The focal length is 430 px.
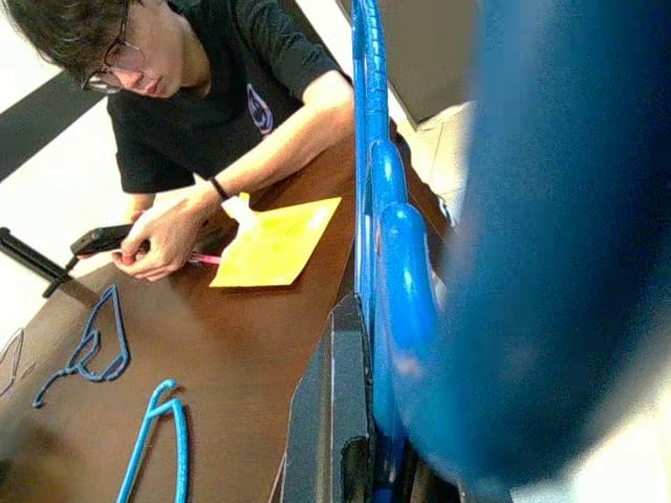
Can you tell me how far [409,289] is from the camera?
51mm

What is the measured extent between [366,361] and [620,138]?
5.1cm

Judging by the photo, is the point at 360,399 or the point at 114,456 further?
the point at 114,456

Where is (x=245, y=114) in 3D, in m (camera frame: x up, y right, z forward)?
(0.241, -0.164, 0.775)

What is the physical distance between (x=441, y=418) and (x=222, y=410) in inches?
12.84

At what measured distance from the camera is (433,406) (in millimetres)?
61

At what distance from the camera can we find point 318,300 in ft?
1.202

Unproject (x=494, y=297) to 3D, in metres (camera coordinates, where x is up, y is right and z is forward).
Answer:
(-0.007, 0.023, 0.061)

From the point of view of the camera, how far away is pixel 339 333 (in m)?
0.082

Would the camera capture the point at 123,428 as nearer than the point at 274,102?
Yes

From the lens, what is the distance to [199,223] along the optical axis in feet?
1.891

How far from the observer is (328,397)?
0.070 metres

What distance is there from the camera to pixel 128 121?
31.29 inches

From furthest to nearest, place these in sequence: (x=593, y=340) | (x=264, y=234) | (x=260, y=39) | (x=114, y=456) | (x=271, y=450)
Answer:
1. (x=260, y=39)
2. (x=264, y=234)
3. (x=114, y=456)
4. (x=271, y=450)
5. (x=593, y=340)

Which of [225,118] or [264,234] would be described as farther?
[225,118]

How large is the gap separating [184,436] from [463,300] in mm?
350

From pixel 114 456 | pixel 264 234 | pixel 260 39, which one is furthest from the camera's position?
pixel 260 39

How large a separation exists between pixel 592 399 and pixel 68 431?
0.599 metres

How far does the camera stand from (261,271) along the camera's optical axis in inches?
17.57

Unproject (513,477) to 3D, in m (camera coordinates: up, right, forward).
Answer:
(-0.039, 0.030, 0.071)

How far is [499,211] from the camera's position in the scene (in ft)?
0.198

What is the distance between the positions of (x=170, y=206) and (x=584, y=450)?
550mm
